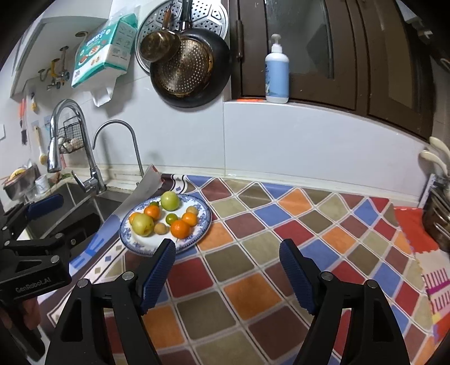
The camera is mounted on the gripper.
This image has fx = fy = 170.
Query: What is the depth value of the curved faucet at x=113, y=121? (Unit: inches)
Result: Approx. 13.5in
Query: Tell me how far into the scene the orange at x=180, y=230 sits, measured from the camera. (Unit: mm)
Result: Approx. 324mm
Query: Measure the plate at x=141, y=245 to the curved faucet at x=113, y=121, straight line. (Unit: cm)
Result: Approx. 31.2cm
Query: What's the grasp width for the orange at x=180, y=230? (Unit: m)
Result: Approx. 0.039m
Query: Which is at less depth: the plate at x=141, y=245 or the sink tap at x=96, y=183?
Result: The plate
